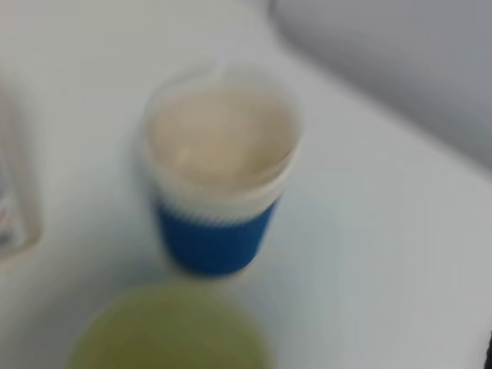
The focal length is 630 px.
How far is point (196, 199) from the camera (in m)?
0.291
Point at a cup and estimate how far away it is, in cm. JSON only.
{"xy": [222, 124], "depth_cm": 34.7}
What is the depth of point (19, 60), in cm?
48.3
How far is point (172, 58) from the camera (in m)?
0.502
